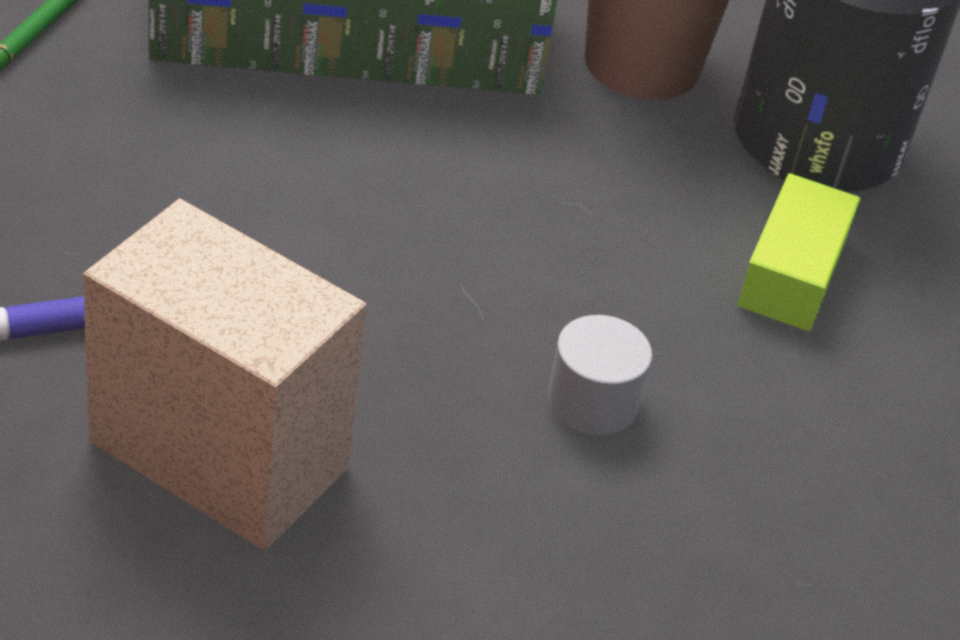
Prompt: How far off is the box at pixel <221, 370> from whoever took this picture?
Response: 63.2 centimetres

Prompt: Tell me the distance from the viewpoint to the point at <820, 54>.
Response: 80.7 centimetres

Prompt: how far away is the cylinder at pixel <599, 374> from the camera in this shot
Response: 72.0 centimetres

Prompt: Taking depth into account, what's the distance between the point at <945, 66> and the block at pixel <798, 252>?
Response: 20.6 centimetres

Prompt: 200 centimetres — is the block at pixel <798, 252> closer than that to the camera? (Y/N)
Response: Y

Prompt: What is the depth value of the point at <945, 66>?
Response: 94.1 centimetres

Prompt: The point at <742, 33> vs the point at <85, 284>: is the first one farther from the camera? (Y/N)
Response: Y

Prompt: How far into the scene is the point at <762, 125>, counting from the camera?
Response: 84.9 centimetres

